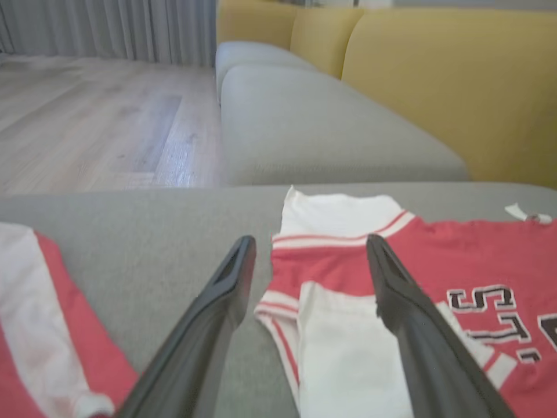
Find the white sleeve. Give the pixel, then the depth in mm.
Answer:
(344, 360), 162 mm

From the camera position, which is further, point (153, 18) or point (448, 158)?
point (153, 18)

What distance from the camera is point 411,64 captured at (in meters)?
0.929

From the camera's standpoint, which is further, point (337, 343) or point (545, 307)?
point (545, 307)

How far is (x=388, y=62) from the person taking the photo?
42.07 inches

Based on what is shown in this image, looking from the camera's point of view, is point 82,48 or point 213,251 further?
point 82,48

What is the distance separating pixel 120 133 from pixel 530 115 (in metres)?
1.587

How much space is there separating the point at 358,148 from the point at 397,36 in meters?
0.716

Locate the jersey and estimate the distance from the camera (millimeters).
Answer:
(518, 261), 263 millimeters

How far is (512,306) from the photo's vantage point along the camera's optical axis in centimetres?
21.4

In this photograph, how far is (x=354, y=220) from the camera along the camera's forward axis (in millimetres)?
296

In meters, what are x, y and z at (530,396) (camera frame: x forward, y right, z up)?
(0.146, 0.153, -0.115)

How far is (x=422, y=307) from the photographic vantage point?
6.9cm

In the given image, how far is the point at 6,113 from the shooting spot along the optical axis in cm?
155.5

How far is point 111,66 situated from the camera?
108.09 inches

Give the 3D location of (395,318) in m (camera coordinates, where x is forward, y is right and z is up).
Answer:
(0.076, 0.033, -0.031)

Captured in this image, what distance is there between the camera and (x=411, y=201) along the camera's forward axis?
1.214 feet

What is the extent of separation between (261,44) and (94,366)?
8.299 ft

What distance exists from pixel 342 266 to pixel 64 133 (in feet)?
5.296
